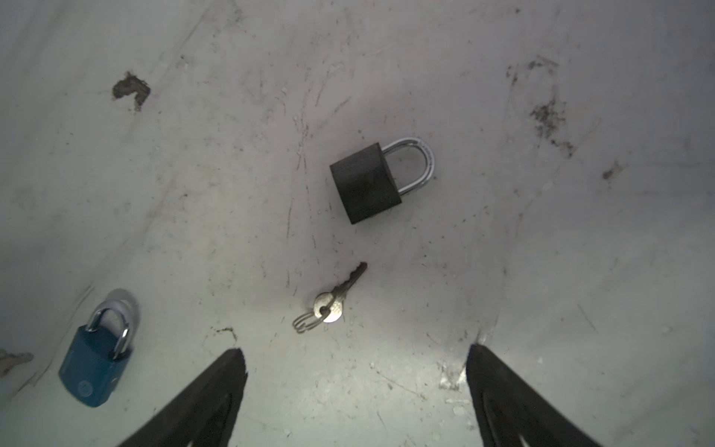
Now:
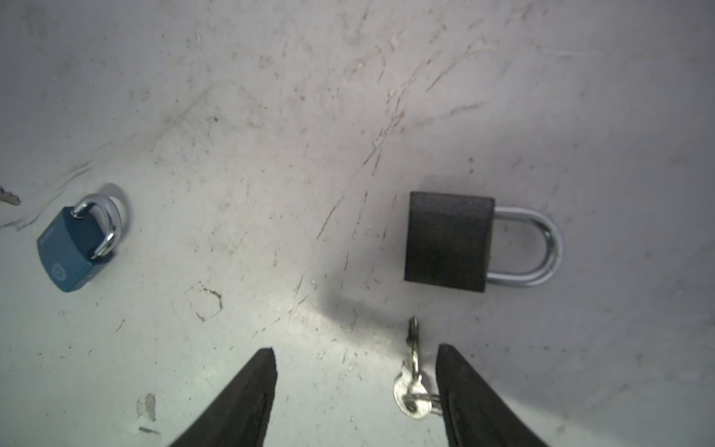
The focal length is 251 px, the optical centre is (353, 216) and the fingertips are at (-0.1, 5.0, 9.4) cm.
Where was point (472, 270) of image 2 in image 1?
[386, 190]
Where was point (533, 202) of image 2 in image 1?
[405, 134]
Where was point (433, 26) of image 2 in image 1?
[303, 71]
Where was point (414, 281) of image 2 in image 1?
[358, 221]
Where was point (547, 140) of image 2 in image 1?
[394, 98]
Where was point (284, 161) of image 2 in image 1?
[244, 196]
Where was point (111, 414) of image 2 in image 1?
out of view
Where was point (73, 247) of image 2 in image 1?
[95, 355]
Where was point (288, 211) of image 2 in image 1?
[259, 230]
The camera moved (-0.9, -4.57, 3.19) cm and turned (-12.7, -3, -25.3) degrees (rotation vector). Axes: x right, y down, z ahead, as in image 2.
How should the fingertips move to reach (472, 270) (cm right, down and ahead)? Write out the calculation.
In image 1: (386, 190)
Lens distortion: small
Corrected for the turn = (386, 190) rotated by (12.7, 3, 25.3) degrees = (422, 154)
Disparity in y = 154 - 270 = -116 px
Pixels from centre = 154 - 216 = -62 px
Depth = (focal length * move down - pixels from centre * move ahead) / disparity = (251 * (-4.57) - (-62) * 3.19) / (-116) = (-1147.07 - (-197.78)) / (-116) = -949.29 / (-116) = 8.2 cm
Right of the camera = (x - centre x) * depth / focal length = (472 - 353) * 8.2 / 251 = 3.9 cm
Down from the camera = (y - centre y) * depth / focal length = (270 - 216) * 8.2 / 251 = 1.8 cm
From the fingertips = (right, down, depth) - fingertips = (3.9, 1.8, 8.2) - (-0.1, 5.0, 9.4) = (4.0, -3.2, -1.2) cm
Is that point where the fingertips would close? no
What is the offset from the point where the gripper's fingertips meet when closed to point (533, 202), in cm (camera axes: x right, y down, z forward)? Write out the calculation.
In image 1: (405, 134)
Lens distortion: small
Corrected for the turn = (405, 134) rotated by (12.7, 3, 25.3) degrees = (471, 105)
Disparity in y = 105 - 202 = -97 px
Pixels from centre = 105 - 216 = -111 px
Depth = (focal length * move down - pixels from centre * move ahead) / disparity = (251 * (-4.57) - (-111) * 3.19) / (-97) = (-1147.07 - (-354.09)) / (-97) = -792.98 / (-97) = 8.2 cm
Right of the camera = (x - centre x) * depth / focal length = (533 - 353) * 8.2 / 251 = 5.9 cm
Down from the camera = (y - centre y) * depth / focal length = (202 - 216) * 8.2 / 251 = -0.5 cm
From the fingertips = (right, down, depth) - fingertips = (5.9, -0.5, 8.2) - (-0.1, 5.0, 9.4) = (6.0, -5.5, -1.2) cm
Is that point where the fingertips would close? no
